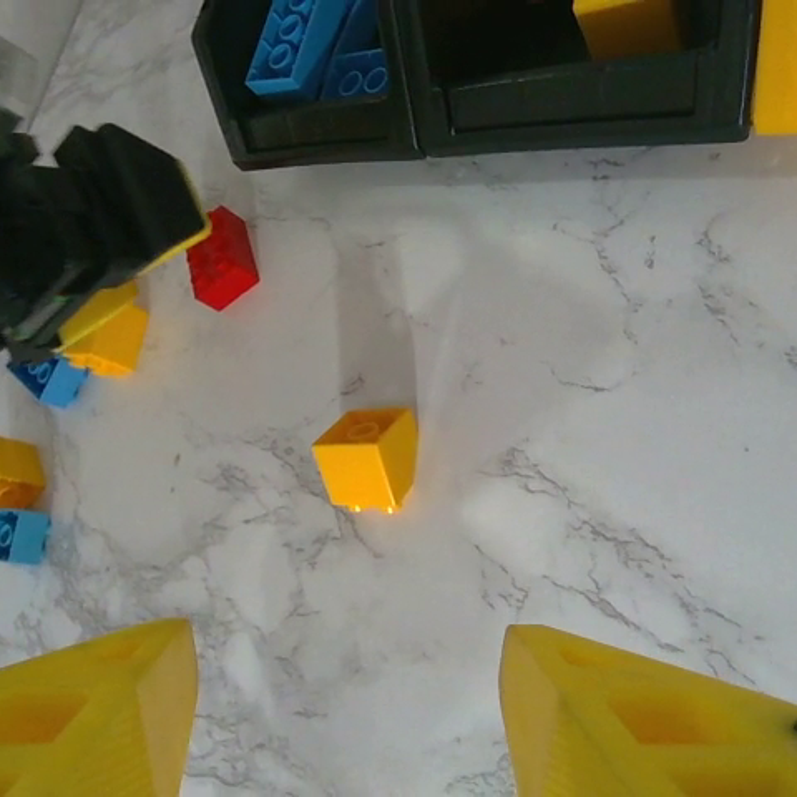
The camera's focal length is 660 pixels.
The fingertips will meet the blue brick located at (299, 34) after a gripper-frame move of 26 mm left, 104 mm up and 297 mm forward.
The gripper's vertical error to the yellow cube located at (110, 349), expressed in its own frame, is 60 mm down.
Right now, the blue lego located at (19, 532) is 353 mm from the gripper tips.
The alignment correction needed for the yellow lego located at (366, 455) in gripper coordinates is 6 mm right and 50 mm down.
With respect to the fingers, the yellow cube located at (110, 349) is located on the left.
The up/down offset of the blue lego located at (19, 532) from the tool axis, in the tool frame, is 158 mm down.
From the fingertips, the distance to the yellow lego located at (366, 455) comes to 157 mm.
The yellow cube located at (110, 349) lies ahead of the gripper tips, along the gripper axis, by 294 mm.
